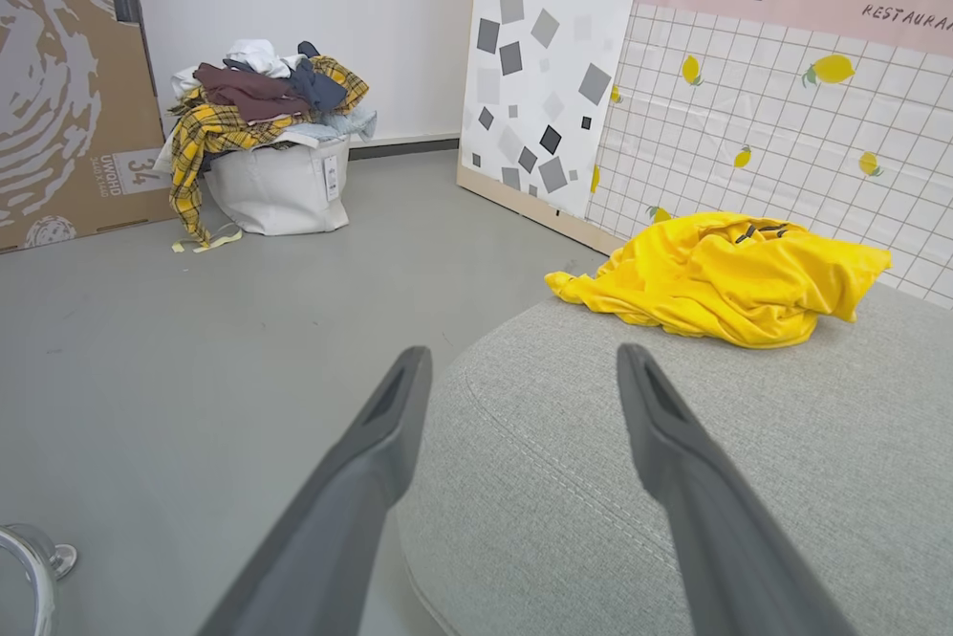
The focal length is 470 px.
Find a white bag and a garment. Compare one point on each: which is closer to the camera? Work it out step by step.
White bag: pixel (277, 181), depth ≈ 108.5 cm
Garment: pixel (726, 277), depth ≈ 35.8 cm
Depths: 35.8 < 108.5
Closer: garment
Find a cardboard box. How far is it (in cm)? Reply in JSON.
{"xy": [10, 125], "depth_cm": 87.6}
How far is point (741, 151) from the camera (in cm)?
100.1
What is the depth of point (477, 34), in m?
1.30
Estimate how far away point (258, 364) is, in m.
0.81
